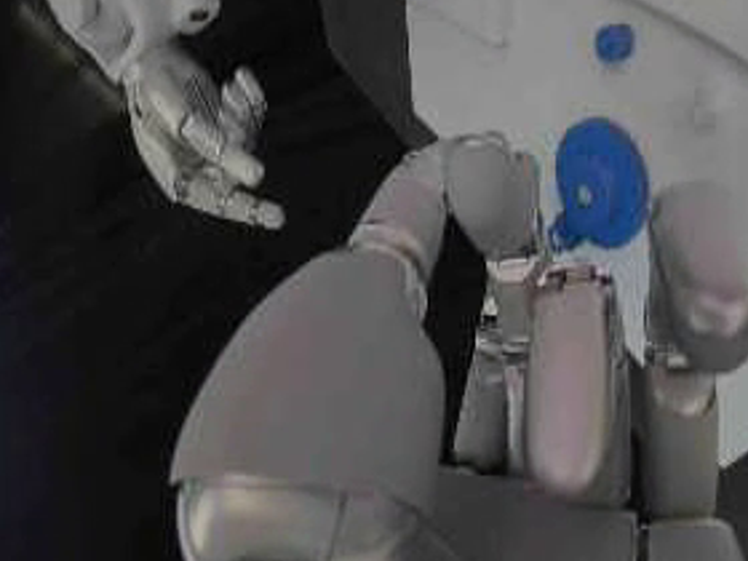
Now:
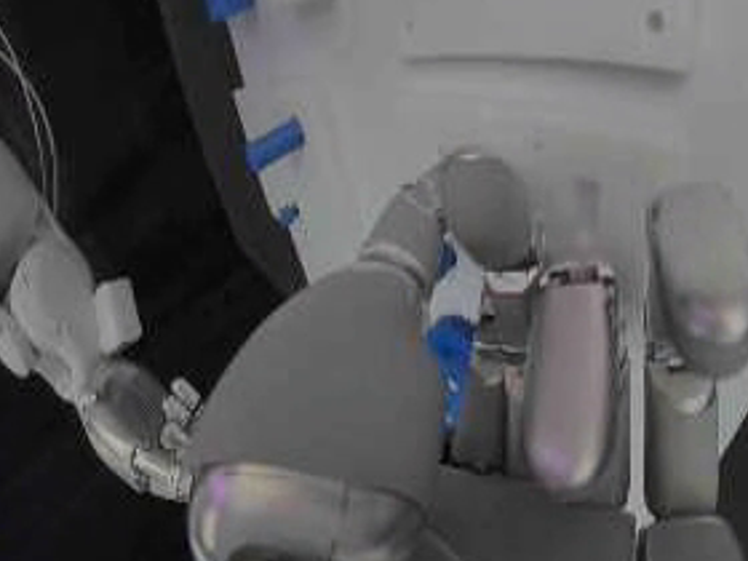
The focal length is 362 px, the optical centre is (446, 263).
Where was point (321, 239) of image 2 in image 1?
[455, 16]
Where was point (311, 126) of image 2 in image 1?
out of view
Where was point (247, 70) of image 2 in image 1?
out of view
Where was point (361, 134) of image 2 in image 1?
out of view
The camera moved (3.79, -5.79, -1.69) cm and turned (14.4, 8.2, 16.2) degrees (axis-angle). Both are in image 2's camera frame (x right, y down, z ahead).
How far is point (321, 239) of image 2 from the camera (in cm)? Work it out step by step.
In image 1: (455, 16)
Lens distortion: too large to triangulate
Depth ≈ 26.7 cm
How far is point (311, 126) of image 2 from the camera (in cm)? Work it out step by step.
In image 1: out of view, so can't triangulate
Depth ≈ 20.0 cm
